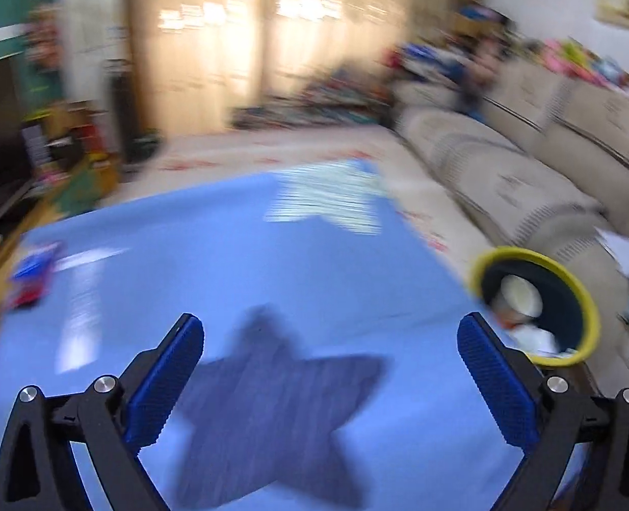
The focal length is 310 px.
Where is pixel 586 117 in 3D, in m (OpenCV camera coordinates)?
(1.382, -0.674, 1.020)

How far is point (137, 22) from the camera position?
182.6 centimetres

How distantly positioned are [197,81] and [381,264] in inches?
107.58

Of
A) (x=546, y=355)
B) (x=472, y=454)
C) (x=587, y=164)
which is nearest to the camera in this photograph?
(x=472, y=454)

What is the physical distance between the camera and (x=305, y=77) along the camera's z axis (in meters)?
2.484

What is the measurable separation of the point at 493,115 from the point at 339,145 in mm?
1095

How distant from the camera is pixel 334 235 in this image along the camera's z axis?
41.1 cm

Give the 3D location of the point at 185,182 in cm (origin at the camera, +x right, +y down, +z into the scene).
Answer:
(-76.0, -41.7, 168.9)

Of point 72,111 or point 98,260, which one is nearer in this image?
point 98,260

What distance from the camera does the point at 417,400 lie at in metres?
0.237

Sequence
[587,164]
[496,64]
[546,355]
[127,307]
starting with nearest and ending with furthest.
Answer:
1. [127,307]
2. [546,355]
3. [587,164]
4. [496,64]

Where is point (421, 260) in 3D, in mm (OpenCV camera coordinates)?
(132, 7, 373)

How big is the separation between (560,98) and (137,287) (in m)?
2.003

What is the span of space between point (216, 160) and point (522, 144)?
1927mm

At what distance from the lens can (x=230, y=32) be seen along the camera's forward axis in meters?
2.122

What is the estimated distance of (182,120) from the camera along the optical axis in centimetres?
250.2

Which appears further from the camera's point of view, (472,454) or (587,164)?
(587,164)

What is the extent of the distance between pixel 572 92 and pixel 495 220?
1006 millimetres

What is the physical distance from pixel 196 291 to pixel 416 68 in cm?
229.9

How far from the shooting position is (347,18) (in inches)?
84.36

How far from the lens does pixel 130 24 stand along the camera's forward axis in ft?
5.878

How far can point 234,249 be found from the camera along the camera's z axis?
15.22 inches

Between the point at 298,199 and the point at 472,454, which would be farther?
the point at 298,199
